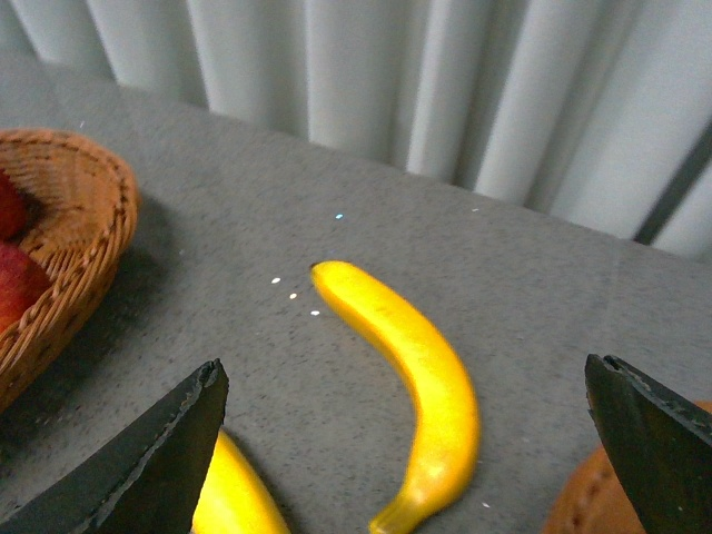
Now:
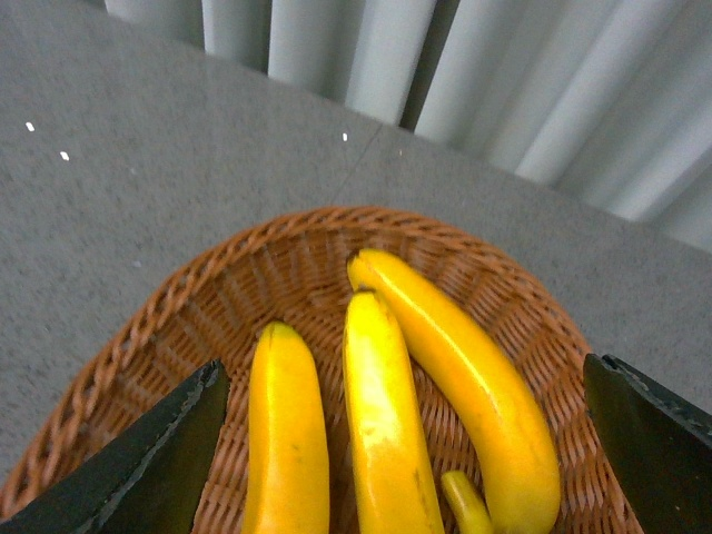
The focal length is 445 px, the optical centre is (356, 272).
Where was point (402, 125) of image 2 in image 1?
[637, 235]
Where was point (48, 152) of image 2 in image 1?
[299, 312]
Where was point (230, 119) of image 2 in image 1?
[460, 252]
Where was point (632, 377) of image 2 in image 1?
on the gripper
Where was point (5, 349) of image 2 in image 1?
out of view
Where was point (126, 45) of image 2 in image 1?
[335, 178]
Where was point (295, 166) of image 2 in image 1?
[548, 305]
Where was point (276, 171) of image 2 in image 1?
[530, 314]
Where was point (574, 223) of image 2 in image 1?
out of view
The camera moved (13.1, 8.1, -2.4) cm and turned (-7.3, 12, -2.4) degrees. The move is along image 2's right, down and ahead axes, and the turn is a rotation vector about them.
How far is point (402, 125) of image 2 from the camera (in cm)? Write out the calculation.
Same point in image 1: (637, 235)
Lens distortion: small
Without the rotation = (637, 235) rotated by (7.3, -12, 2.4) degrees = (526, 193)
Parallax in x = 526 - 402 = 124 px
Pixels from centre = 526 - 356 = 170 px
Depth = (focal length * move right - pixels from centre * move ahead) / parallax = (445 * 13.1 - 170 * (-2.4)) / 124 = (5829.5 - (-408)) / 124 = 6237.5 / 124 = 50.3 cm
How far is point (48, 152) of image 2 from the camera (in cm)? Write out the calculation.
Same point in image 1: (299, 312)
Lens distortion: small
Without the rotation = (299, 312) rotated by (7.3, -12, 2.4) degrees = (200, 251)
Parallax in x = 200 - 48 = 152 px
Pixels from centre = 200 - 356 = -156 px
Depth = (focal length * move right - pixels from centre * move ahead) / parallax = (445 * 13.1 - (-156) * (-2.4)) / 152 = (5829.5 - 374.4) / 152 = 5455.1 / 152 = 35.9 cm
